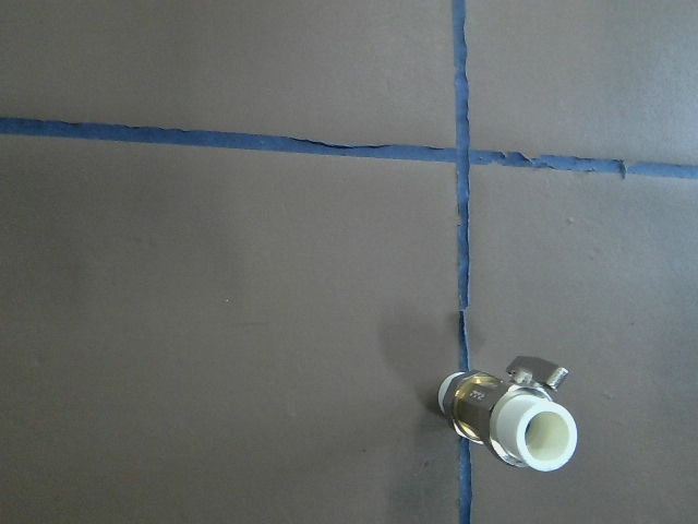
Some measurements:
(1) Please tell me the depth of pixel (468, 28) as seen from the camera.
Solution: Approx. 355 mm.
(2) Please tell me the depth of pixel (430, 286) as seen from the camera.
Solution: Approx. 338 mm.
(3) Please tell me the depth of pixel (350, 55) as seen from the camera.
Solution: Approx. 337 mm.
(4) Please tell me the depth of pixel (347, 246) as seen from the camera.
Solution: Approx. 328 mm.
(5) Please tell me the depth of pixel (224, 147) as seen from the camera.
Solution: Approx. 317 mm.
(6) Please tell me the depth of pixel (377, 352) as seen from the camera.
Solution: Approx. 328 mm.
